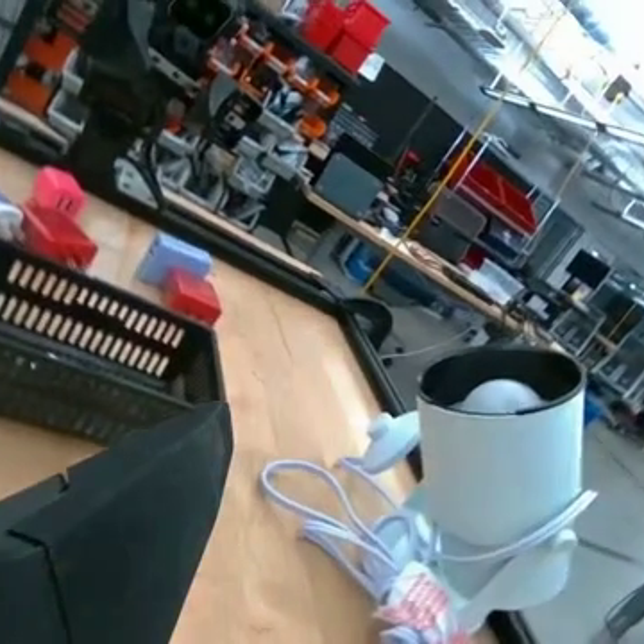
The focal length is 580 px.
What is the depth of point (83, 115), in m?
0.637
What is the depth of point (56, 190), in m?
0.544
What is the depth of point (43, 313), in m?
0.378
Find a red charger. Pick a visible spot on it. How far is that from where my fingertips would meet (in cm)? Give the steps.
Where the fingertips would meet: pixel (439, 424), depth ≈ 10.9 cm
Red charger: pixel (188, 292), depth ≈ 52.8 cm
Forward = object depth - fingertip depth = 52.8 - 10.9 = 41.9 cm
Right of the fingertips ≈ -18.7 cm
Down from the fingertips ≈ -4.8 cm
Straight-line distance = √(forward² + right² + down²) = √(41.9² + (-18.7)² + (-4.8)²) = 46.1 cm
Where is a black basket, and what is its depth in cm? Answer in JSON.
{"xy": [88, 378], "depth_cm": 30.5}
